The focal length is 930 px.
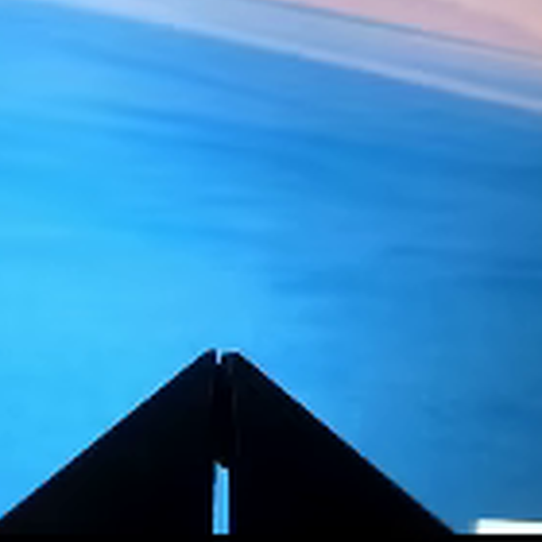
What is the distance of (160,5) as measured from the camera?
51.8 centimetres

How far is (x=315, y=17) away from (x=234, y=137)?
90 mm

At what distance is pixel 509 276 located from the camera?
573mm

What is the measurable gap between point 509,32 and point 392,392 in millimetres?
235

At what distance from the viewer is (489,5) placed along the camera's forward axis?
1.902 ft

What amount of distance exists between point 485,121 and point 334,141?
10.1cm

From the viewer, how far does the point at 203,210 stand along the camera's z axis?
0.518 metres

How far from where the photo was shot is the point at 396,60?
561 millimetres

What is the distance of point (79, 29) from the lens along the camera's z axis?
503 millimetres

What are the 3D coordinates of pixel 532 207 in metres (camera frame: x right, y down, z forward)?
(0.160, -0.039, 0.581)

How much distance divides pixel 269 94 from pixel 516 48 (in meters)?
0.166

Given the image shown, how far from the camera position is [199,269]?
51.5cm

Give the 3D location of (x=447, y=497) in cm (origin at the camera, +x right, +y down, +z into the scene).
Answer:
(10.1, 13.0, 55.0)

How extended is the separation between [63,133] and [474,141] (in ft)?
0.811

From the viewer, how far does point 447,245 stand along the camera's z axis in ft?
1.842

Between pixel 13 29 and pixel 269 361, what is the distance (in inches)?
9.09

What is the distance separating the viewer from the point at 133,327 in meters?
0.502

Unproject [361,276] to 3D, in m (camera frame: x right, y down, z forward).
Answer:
(0.052, 0.003, 0.544)
